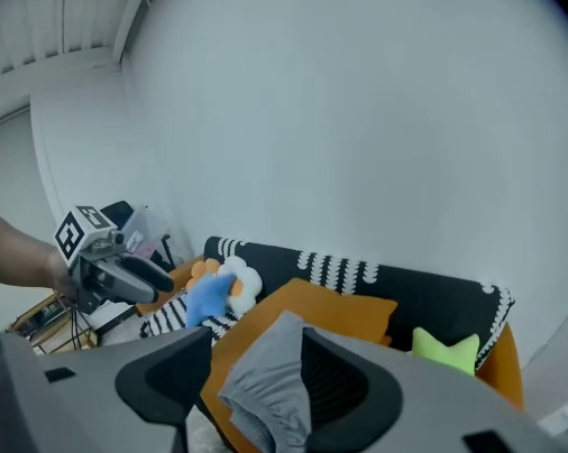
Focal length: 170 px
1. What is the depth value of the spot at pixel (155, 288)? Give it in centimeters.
17.7 cm
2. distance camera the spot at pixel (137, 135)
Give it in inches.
48.7 in
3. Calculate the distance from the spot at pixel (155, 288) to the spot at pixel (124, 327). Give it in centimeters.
194.3 cm
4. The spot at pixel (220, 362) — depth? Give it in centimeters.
33.6 cm
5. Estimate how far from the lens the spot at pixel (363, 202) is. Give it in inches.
20.9 in
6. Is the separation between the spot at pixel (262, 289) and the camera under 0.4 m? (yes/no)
no
